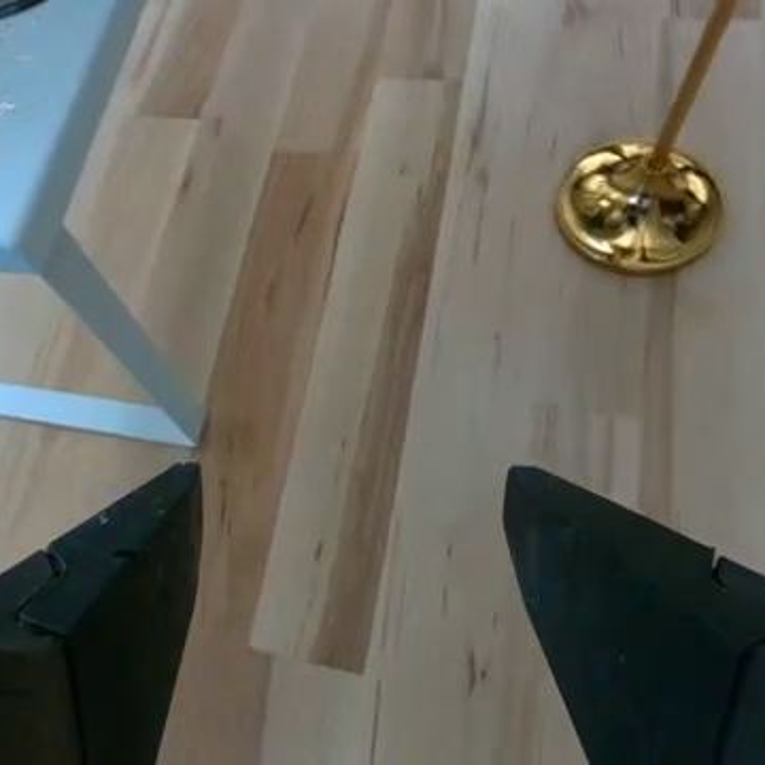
Input: What move do the gripper fingers need, in their own frame, to reach the gold holder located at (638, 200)?
Output: Right by 0.132 m, up by 0.032 m and forward by 0.196 m.
